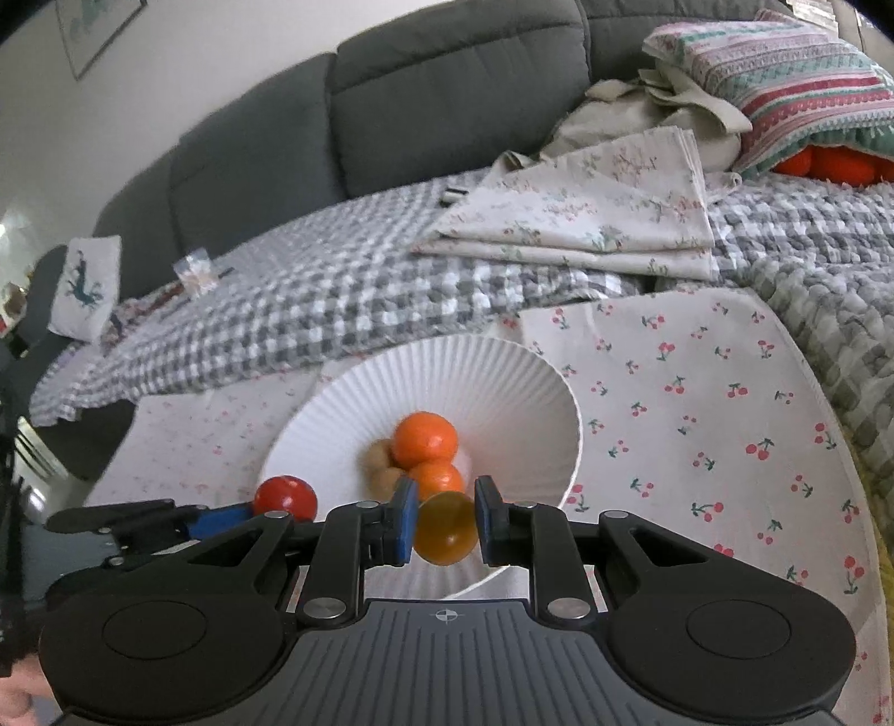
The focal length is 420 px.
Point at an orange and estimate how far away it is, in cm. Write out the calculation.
Location: (423, 437)
Opposite edges: (391, 445), (456, 431)
Apparent span = √((456 - 391)² + (445 - 431)²) = 66 px
Real span ≈ 4.2 cm
Depth = focal length · real span / apparent span = 420 · 4.2 / 66 = 26.7 cm
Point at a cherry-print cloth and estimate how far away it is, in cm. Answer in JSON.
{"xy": [712, 432], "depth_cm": 21.2}
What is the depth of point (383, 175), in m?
0.801
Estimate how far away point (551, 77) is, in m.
0.611
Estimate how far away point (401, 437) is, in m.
0.263
